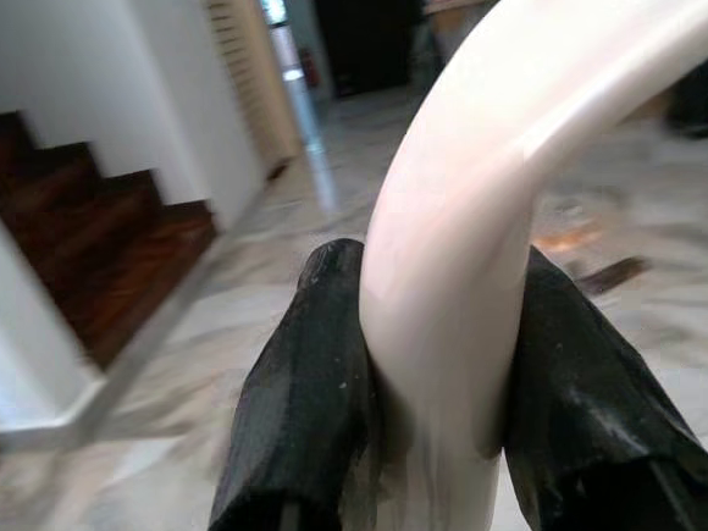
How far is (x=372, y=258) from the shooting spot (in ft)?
0.195

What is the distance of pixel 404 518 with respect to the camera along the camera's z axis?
0.244ft

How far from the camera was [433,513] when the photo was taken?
73 millimetres

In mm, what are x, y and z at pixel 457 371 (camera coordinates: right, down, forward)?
(13, 13, 60)

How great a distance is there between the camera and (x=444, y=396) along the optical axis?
62 mm

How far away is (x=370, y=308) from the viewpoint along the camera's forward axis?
0.061m

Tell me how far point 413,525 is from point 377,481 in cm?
1.3

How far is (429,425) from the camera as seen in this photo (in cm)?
6.5

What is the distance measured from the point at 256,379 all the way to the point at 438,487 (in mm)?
31

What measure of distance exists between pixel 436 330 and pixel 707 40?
0.048 metres

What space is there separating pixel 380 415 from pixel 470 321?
0.061 feet

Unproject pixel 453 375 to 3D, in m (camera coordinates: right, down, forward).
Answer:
(0.012, 0.014, 0.061)

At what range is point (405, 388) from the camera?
62 millimetres

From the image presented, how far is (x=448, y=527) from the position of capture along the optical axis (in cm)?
7.5

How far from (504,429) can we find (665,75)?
1.99 inches

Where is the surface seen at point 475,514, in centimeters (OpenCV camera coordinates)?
(1.9, 3.9, 7.6)

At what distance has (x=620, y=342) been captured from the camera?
0.064m
